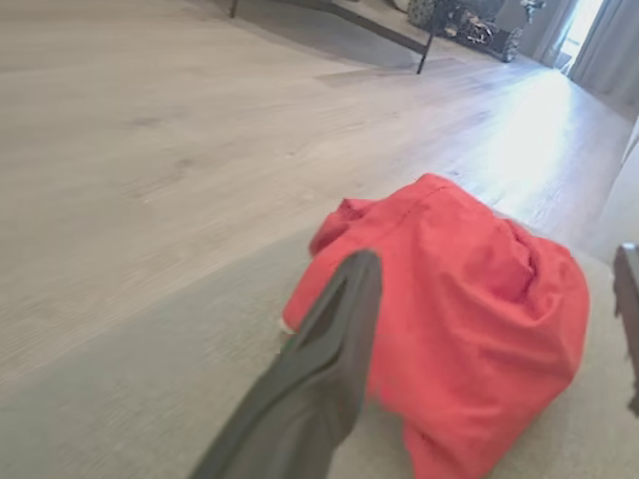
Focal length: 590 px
For pixel column 562, row 333 and pixel column 99, row 122, which is farther from the camera?
Answer: Pixel column 99, row 122
For pixel column 404, row 162 and pixel column 168, row 182, which is farther from the camera?
Answer: Pixel column 404, row 162
For pixel column 346, row 100 and pixel column 128, row 75, which is farther from the camera?
Answer: Pixel column 346, row 100
Checking: how far is pixel column 250, row 101 from my camera right now in meters?
Answer: 1.60 meters
